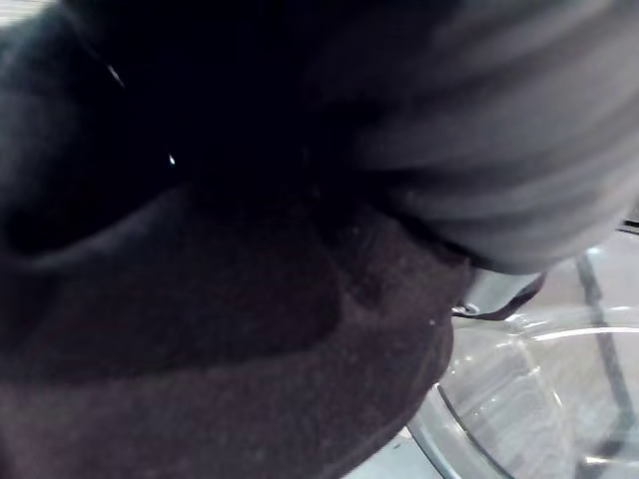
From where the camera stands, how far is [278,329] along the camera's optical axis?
68 mm

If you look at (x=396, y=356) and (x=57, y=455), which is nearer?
(x=57, y=455)

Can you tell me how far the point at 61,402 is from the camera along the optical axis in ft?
0.171

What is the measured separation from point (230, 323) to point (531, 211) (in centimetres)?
6.8

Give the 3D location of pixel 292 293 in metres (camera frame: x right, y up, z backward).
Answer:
(-0.009, -0.011, -0.074)

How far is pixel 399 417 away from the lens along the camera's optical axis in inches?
2.61

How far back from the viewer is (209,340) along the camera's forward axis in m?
0.064

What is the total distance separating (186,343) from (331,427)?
0.035 metres

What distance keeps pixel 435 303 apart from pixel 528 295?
6.7 centimetres

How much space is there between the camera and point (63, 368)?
55 millimetres

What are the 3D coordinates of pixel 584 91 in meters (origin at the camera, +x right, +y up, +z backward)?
(0.037, 0.023, -0.043)

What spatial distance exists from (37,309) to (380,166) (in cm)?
7.8

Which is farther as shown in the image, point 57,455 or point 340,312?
point 340,312

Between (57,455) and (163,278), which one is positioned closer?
(57,455)

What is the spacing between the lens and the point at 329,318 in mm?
72

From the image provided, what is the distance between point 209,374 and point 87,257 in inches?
1.73

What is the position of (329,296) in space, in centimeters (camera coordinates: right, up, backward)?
(0.0, -1.2, -7.5)

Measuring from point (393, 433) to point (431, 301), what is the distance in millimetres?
31

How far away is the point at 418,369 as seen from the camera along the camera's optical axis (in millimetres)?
73

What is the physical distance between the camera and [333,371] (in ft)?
0.218

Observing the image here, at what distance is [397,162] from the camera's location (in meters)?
0.061
